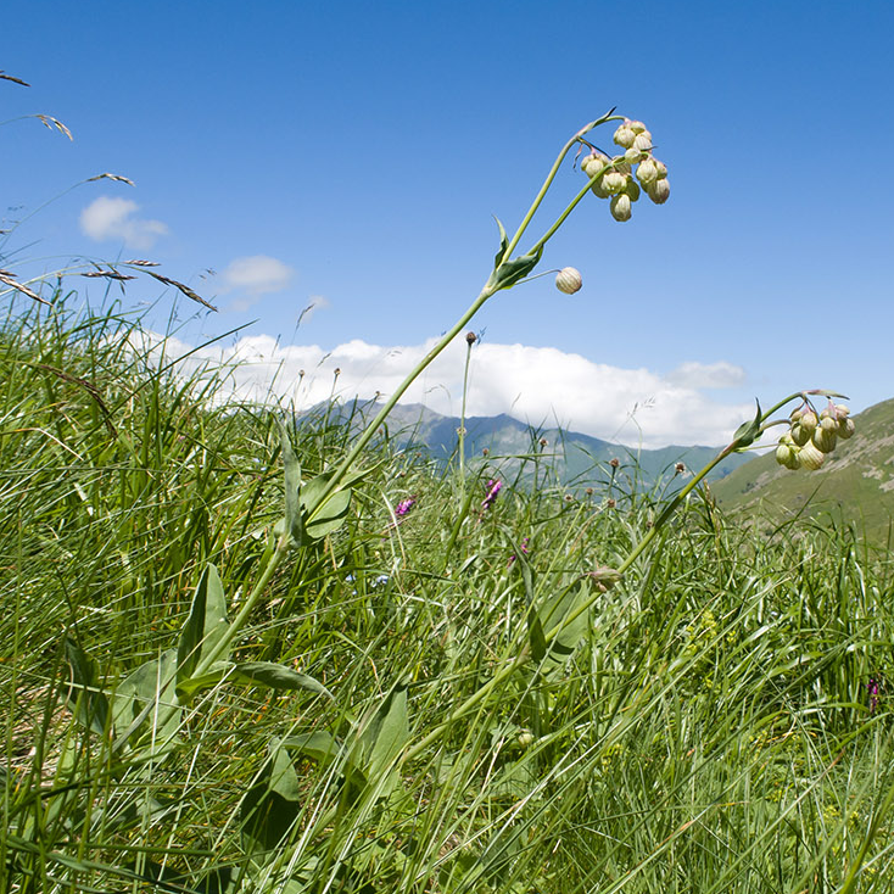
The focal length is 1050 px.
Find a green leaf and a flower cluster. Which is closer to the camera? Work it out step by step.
Green leaf: pixel (290, 489), depth ~ 39.0 cm
Flower cluster: pixel (627, 172), depth ~ 50.3 cm
Depths: 39.0 < 50.3
Closer to the camera: green leaf
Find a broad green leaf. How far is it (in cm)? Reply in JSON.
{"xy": [256, 677], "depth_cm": 37.5}
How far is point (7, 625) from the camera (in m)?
0.37
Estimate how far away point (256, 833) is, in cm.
34.2
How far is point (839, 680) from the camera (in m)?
0.69
